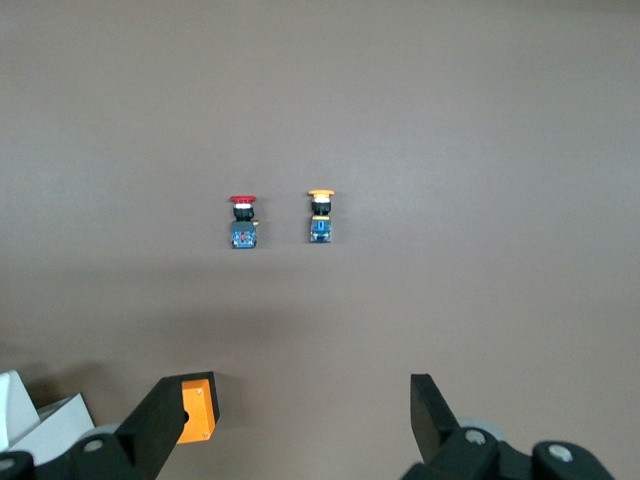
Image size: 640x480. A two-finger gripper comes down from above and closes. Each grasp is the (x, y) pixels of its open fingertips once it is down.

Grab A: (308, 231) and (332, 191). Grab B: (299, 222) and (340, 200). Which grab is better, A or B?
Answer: B

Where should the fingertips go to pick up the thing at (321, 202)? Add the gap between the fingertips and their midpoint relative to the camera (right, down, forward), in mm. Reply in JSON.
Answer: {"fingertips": [[304, 216], [336, 216]], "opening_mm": 48, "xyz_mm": [-3, -37, 588]}

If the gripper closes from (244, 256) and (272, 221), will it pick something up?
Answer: No

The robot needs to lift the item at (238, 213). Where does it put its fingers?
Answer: [[228, 222], [265, 222]]

